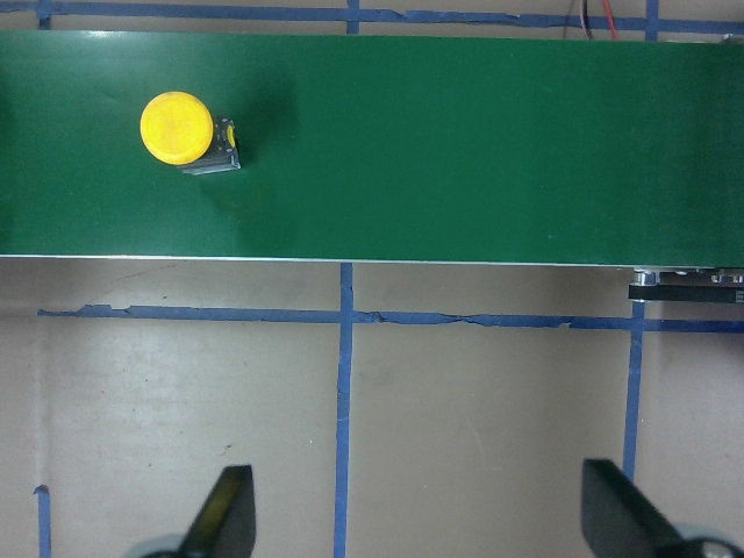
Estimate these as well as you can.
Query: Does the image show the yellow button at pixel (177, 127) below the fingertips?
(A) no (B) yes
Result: A
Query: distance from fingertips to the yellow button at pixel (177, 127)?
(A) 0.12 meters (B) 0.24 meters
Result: B
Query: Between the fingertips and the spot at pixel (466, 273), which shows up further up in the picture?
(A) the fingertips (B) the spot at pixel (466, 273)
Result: B
